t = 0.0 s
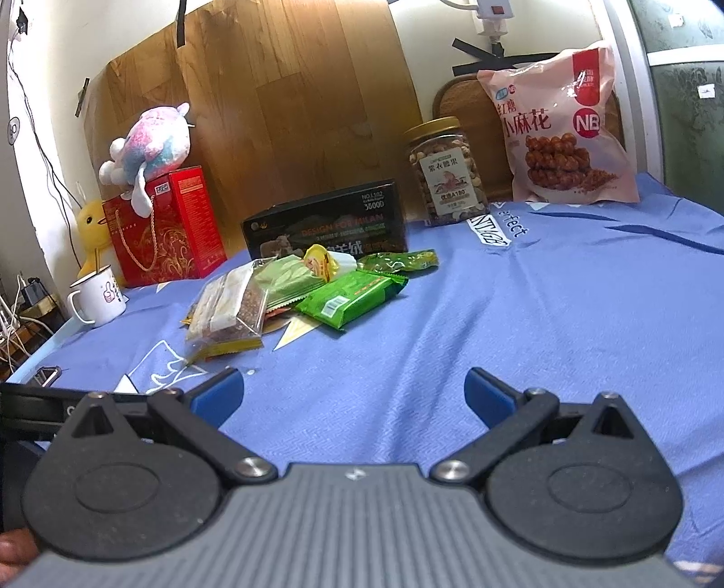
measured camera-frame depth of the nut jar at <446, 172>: 450 mm
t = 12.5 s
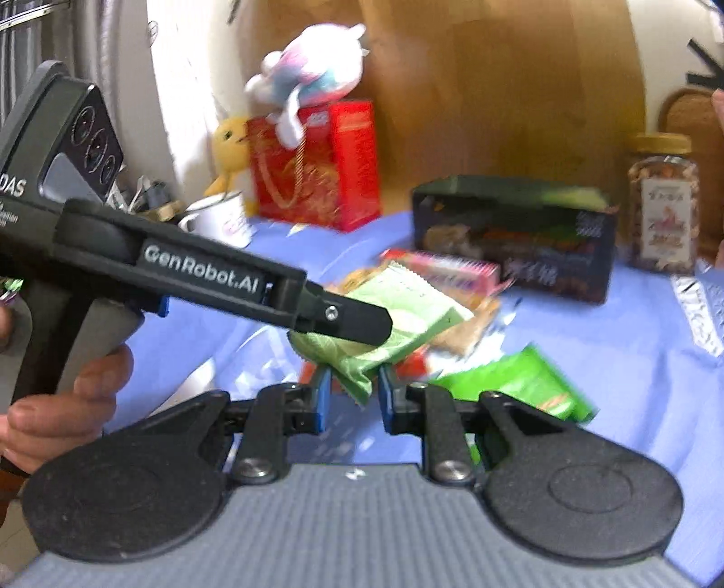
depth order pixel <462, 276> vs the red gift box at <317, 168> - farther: The red gift box at <317, 168>
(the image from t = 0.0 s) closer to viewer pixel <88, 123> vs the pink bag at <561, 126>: The pink bag at <561, 126>
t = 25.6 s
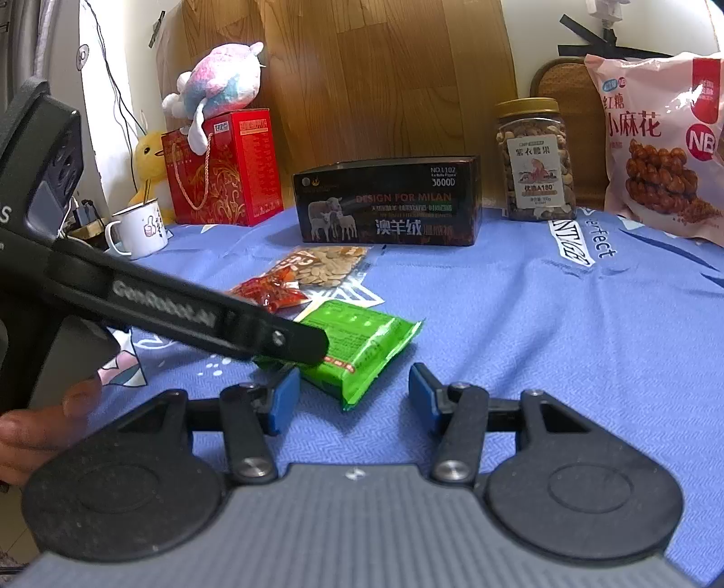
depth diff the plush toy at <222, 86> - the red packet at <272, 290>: 169 mm
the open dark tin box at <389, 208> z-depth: 341 mm
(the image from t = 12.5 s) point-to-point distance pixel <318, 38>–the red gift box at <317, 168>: 206 mm
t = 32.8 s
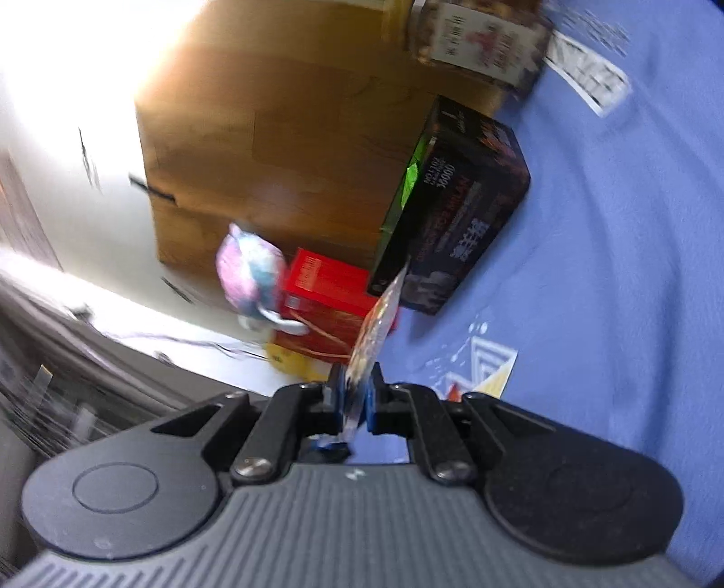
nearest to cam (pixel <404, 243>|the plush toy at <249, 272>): Pixel <404, 243>
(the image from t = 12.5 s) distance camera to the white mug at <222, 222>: 471 mm
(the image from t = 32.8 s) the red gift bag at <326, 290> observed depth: 565 mm
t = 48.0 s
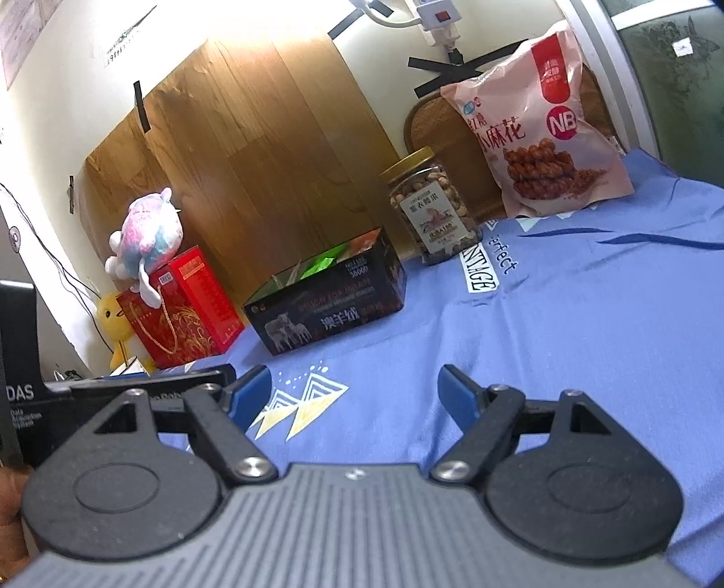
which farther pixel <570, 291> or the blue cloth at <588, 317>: Pixel <570, 291>
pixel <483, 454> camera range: 58 mm
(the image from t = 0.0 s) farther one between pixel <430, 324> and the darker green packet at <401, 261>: The darker green packet at <401, 261>
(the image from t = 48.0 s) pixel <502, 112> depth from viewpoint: 372 mm
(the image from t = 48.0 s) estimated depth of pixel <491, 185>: 502 mm
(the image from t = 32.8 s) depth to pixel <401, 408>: 92 mm
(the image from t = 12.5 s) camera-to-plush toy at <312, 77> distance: 396 mm
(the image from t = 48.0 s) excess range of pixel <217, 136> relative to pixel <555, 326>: 307 mm
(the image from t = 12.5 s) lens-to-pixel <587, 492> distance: 40 mm
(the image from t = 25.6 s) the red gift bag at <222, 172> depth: 513 mm
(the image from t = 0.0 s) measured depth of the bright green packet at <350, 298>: 276 mm
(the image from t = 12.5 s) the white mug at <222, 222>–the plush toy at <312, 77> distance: 248 mm
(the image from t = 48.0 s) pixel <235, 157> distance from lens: 553 mm
